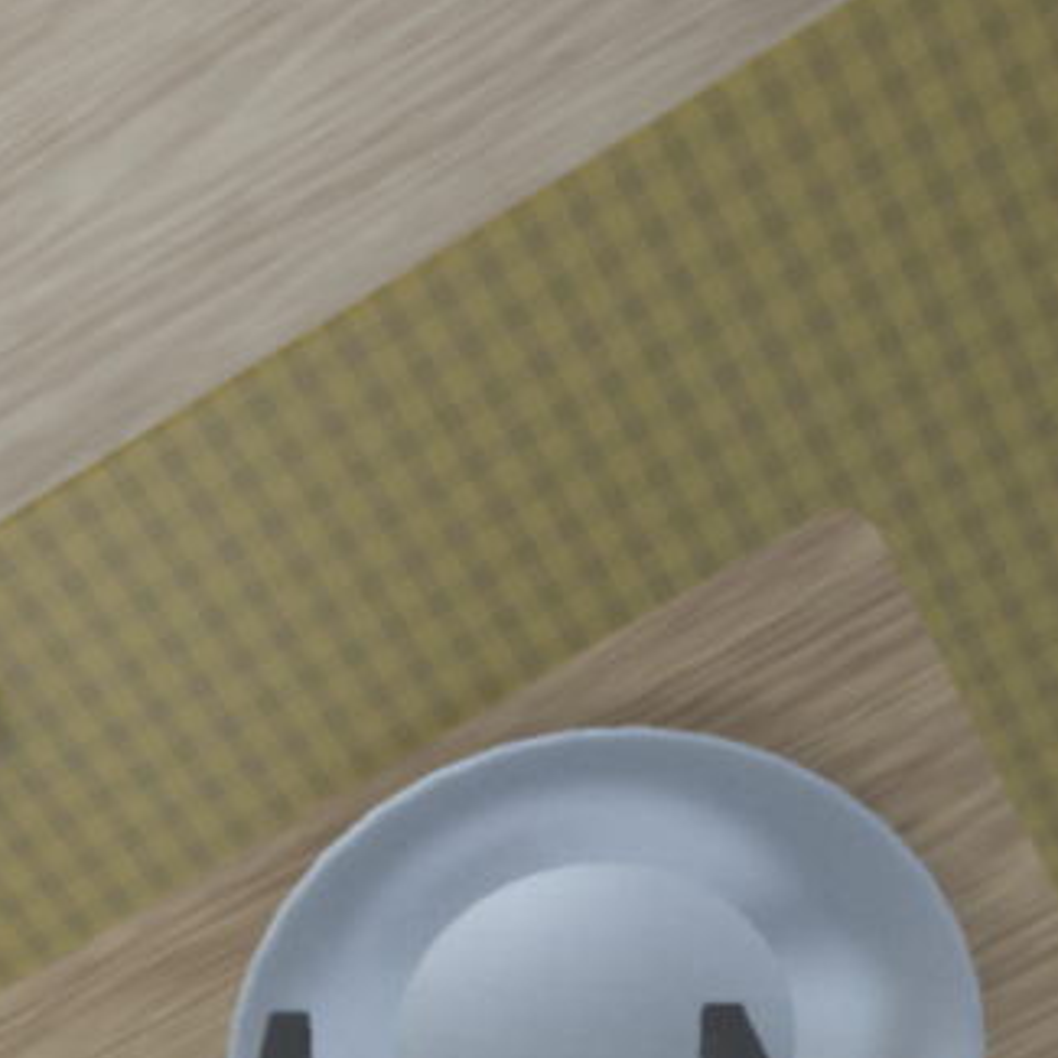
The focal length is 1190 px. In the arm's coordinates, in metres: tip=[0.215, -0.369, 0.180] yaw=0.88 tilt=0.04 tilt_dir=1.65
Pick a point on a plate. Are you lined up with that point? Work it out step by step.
Plate: pixel (564, 1056)
Spot straight below the gripper: (466, 820)
Gap right in the image ≈ 0.024 m
Gap up in the image ≈ -0.066 m
Image right, in the arm's axes = (cos(yaw), sin(yaw)) = (cos(0.88), sin(0.88)) = (0.637, 0.771)
Image up, in the arm's axes = (-sin(yaw), cos(yaw)) = (-0.771, 0.637)
Move = gap right × image right + gap up × image up = 0.024 × (0.637, 0.771) + (-0.066) × (-0.771, 0.637) = (0.066, -0.024) m
Goal = tip + move = (0.215, -0.369) + (0.066, -0.024) = (0.281, -0.393) m
Distance to move = √(0.066² + (-0.024)²) = 0.070 m
Lined up (within 0.02 m)? 0.070 ≥ 0.02, so no
